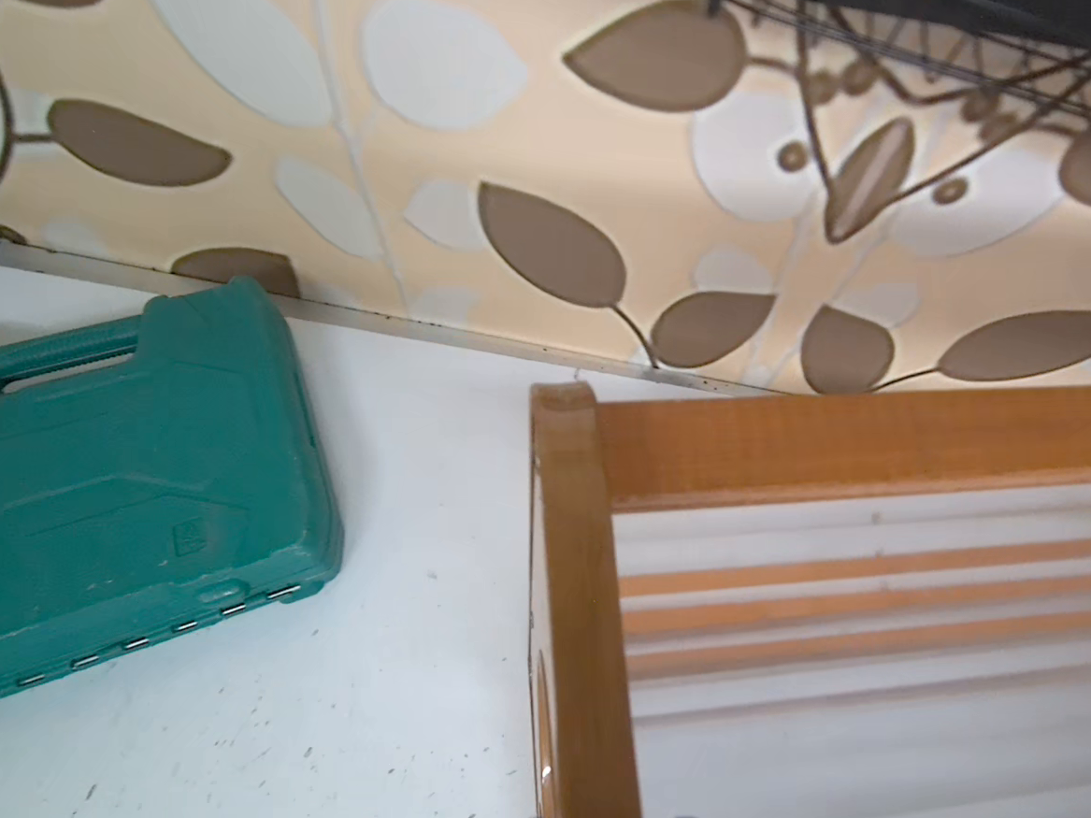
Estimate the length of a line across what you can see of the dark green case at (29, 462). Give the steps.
Real size ≈ 19.4 cm
Opposite edges: (3, 347), (77, 668)
Size in pixels = √((77 − 3)² + (668 − 347)²) = 329 px
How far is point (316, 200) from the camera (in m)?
0.39
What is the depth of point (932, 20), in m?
0.12
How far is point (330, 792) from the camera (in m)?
0.35
